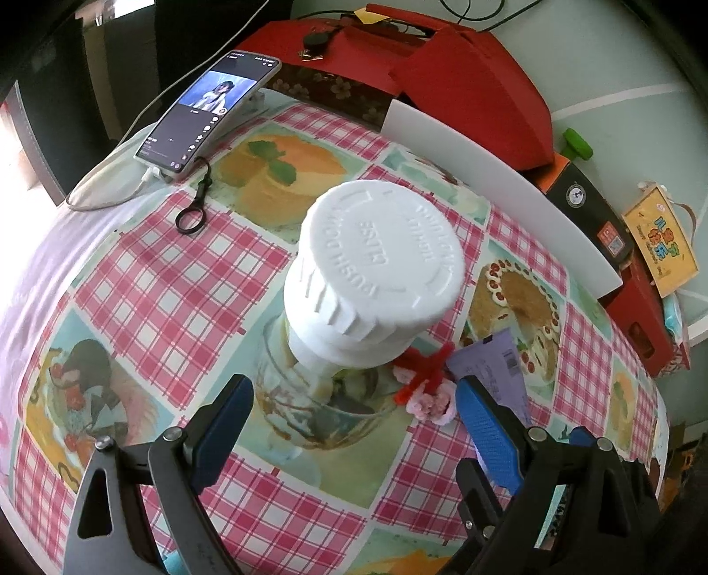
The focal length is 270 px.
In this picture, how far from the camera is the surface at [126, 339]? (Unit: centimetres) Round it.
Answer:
13 cm or so.
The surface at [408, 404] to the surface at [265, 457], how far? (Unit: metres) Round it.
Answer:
0.08 m or so.
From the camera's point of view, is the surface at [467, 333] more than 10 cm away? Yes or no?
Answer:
Yes.
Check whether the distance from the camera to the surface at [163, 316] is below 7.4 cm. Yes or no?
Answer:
No.
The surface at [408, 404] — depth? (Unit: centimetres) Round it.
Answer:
Maybe 14 cm.
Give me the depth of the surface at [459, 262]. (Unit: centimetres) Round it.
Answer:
Roughly 8 cm from the viewpoint.
